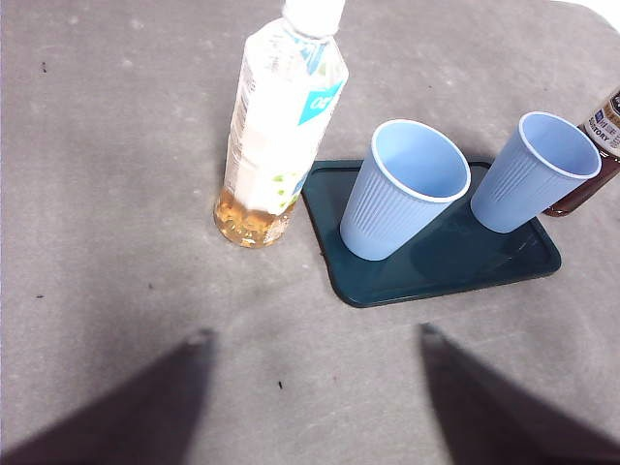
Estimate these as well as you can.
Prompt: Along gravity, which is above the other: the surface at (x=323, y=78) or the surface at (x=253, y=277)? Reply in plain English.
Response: It's the surface at (x=323, y=78).

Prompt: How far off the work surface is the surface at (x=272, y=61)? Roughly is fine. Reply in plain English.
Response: It's 17 cm up.

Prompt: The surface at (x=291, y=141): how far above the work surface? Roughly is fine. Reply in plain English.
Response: It's 13 cm up.

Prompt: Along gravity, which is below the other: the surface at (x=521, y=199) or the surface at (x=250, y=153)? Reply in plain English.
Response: It's the surface at (x=521, y=199).

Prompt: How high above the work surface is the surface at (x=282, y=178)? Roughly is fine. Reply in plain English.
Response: It's 10 cm up.

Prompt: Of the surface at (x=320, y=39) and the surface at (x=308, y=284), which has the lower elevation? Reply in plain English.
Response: It's the surface at (x=308, y=284).

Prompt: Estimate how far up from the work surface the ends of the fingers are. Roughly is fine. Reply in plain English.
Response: The tips are 21 cm up.

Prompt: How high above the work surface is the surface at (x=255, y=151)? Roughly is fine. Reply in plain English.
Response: It's 11 cm up.

